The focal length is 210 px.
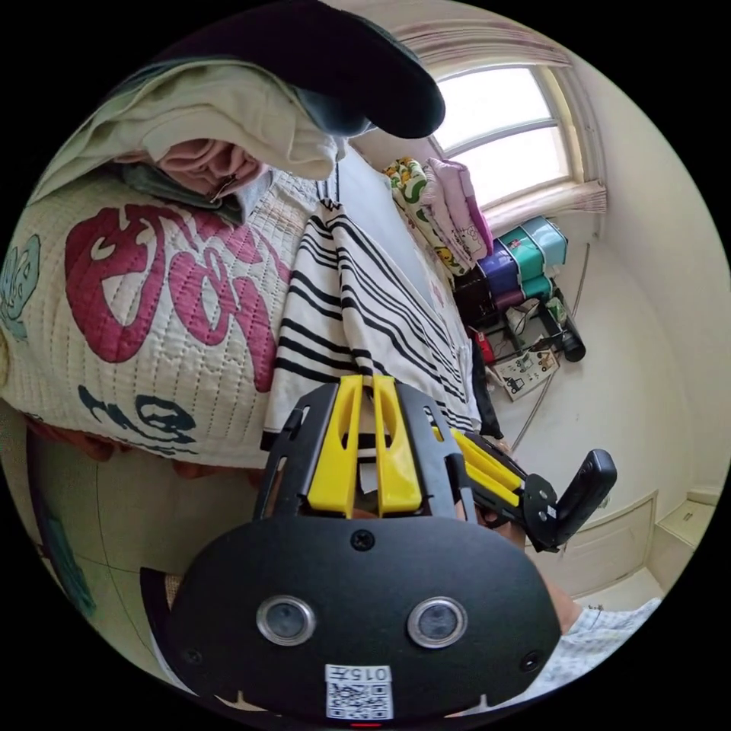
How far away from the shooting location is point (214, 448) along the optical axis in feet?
0.505

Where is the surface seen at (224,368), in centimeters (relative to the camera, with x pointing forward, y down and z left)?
(13.0, -0.3, 10.0)

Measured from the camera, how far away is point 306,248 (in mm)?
226

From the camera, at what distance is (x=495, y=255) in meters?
1.738

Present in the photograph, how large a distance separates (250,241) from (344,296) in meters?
0.117

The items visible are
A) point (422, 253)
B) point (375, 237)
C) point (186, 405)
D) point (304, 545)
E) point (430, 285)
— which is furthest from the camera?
point (422, 253)

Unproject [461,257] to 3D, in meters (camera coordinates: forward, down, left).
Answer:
(1.469, -0.912, -0.751)

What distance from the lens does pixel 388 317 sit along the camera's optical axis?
0.303 meters

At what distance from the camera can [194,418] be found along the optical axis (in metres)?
0.122

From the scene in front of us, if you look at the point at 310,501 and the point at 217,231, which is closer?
the point at 310,501

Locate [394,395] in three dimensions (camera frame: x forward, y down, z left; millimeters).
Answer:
(106, 12, -14)

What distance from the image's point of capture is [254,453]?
170 millimetres

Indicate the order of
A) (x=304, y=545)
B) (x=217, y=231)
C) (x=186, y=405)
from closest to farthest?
(x=304, y=545) < (x=186, y=405) < (x=217, y=231)

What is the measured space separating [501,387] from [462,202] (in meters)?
1.904

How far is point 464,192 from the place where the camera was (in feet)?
3.305

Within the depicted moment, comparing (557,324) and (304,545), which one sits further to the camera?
(557,324)

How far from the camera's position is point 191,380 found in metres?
0.112

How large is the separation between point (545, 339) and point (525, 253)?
2.889 ft

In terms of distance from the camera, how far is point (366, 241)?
1.043 ft

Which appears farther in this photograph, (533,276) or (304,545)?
(533,276)

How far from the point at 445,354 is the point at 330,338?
42.1 centimetres

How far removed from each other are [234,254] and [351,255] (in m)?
0.165

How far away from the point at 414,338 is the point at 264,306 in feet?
0.896
